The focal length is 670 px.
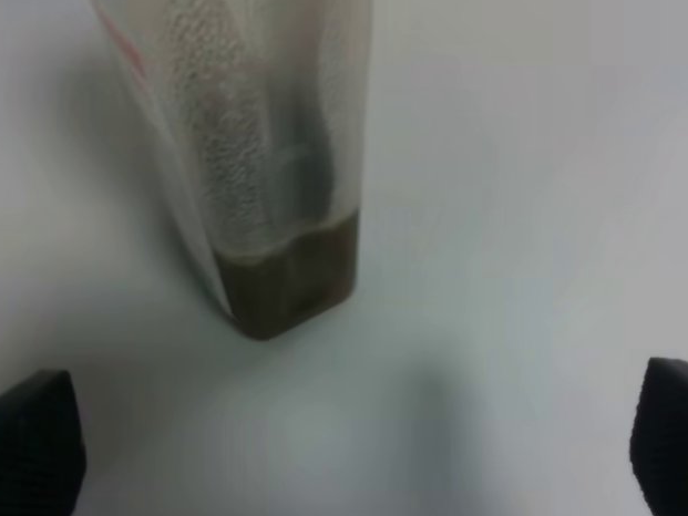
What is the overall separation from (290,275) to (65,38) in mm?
150

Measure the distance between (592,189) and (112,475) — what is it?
164 millimetres

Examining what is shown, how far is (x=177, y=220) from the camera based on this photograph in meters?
0.205

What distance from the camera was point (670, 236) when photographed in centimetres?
20.7

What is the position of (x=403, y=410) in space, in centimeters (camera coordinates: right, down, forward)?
(1.6, 4.0, 17.5)

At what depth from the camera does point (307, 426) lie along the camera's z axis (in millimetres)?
172

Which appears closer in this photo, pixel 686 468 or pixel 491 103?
pixel 686 468

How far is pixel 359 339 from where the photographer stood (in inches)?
7.29

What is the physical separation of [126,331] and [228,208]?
72mm

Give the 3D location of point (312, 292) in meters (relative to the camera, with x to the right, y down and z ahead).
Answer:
(-0.008, 0.009, 0.175)

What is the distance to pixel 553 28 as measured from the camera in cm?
25.7

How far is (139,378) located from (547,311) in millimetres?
115

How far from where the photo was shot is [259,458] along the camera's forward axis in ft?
0.548

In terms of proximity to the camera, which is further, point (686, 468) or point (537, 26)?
point (537, 26)

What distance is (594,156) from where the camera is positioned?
0.223 m

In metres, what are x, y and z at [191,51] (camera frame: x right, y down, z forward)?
(-0.023, -0.031, 0.100)

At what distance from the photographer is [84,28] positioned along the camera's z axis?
0.820 feet

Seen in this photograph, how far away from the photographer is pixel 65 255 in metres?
0.198

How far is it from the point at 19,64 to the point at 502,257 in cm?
18.1

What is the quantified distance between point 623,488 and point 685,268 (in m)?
0.072

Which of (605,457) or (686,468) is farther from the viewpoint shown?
(605,457)

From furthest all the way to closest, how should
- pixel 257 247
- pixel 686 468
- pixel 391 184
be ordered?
pixel 391 184 > pixel 257 247 > pixel 686 468

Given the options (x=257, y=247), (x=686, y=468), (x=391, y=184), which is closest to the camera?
(x=686, y=468)
